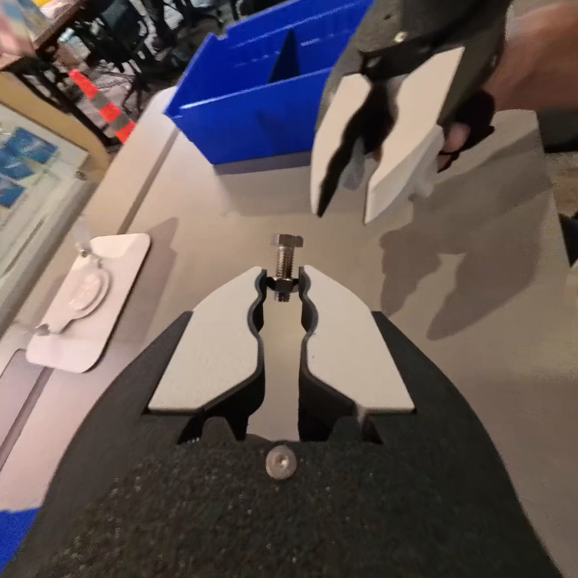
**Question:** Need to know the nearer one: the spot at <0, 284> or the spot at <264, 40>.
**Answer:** the spot at <0, 284>

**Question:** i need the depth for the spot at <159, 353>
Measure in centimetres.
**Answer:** 7.7 cm

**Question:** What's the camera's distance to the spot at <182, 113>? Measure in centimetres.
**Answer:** 35.1 cm

